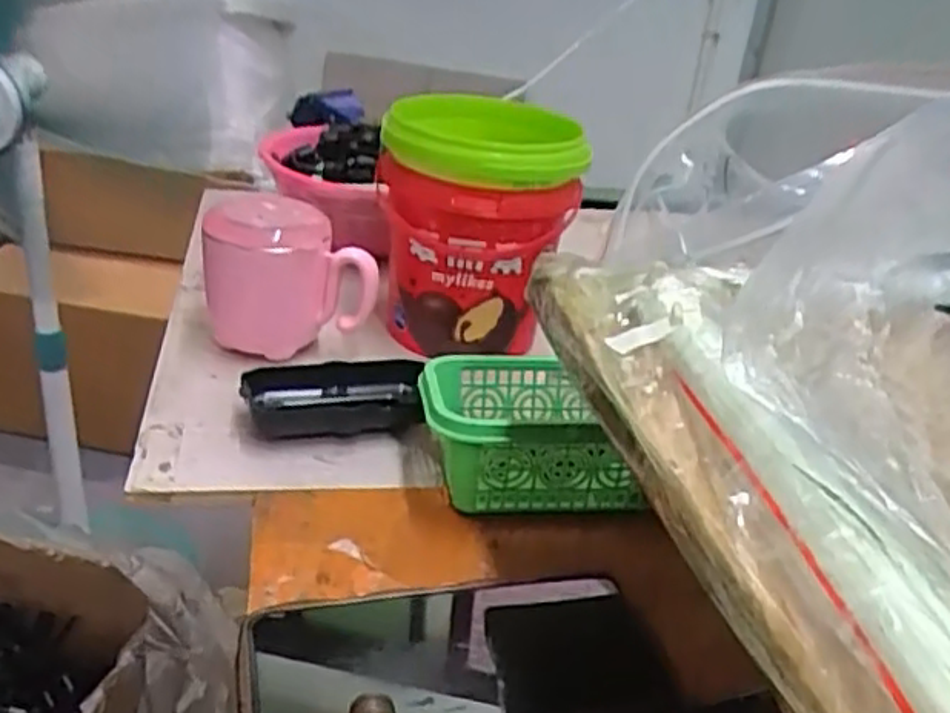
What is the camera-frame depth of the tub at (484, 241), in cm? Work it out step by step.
Edges: (484, 96), (484, 354)
Real span parallel to the image plane ≈ 17.9 cm
Span in the image = 354 - 96 = 258 px
Focal length ≈ 870 px
Depth = focal length · real span / span in the image = 870 · 17.9 / 258 = 60.4 cm
